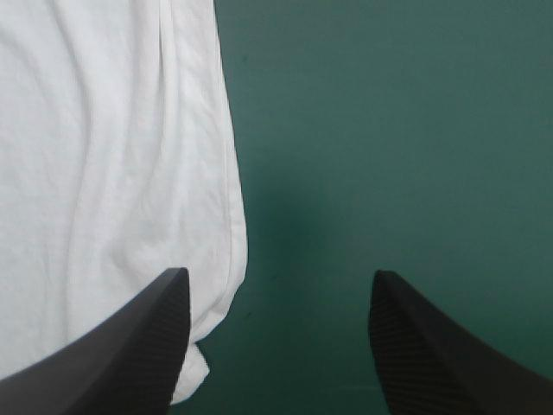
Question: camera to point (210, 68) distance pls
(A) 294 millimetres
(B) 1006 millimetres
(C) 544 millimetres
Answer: (A) 294 millimetres

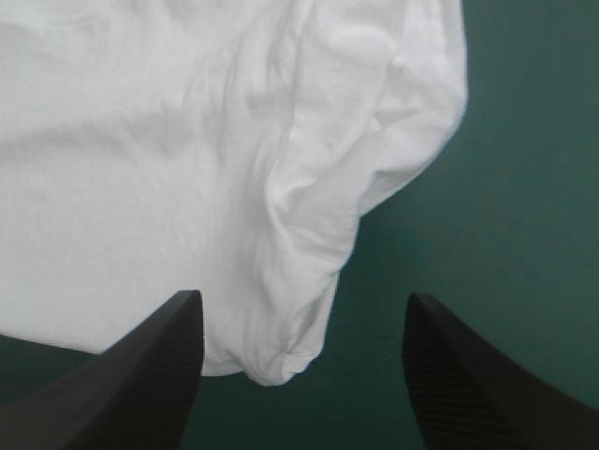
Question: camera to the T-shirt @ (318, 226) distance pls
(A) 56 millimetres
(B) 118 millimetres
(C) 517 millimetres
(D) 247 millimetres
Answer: (D) 247 millimetres

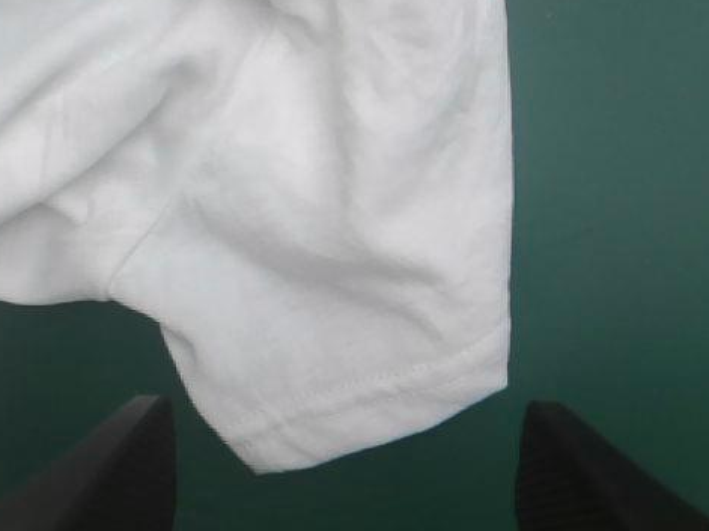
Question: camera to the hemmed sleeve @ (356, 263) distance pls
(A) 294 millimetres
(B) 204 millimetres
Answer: (B) 204 millimetres

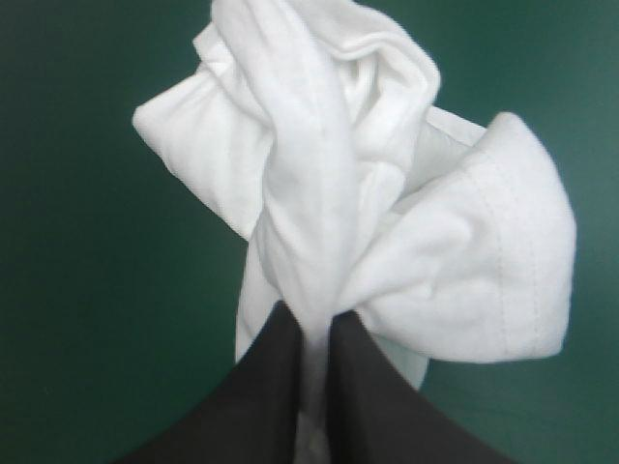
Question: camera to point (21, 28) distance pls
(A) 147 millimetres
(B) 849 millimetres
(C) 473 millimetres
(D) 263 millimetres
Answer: (C) 473 millimetres

